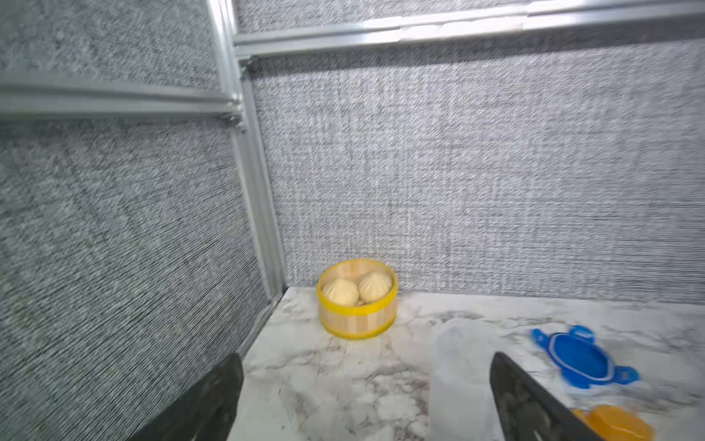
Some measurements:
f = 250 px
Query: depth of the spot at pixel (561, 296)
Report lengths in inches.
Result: 19.9 inches
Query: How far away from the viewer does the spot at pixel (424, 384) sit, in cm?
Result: 34.8 centimetres
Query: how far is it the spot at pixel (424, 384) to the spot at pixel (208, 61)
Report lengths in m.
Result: 0.597 metres
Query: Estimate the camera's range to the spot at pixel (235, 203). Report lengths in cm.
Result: 51.9 centimetres
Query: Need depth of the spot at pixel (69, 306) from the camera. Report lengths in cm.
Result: 27.1 centimetres
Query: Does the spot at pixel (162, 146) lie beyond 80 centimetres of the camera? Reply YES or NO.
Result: NO
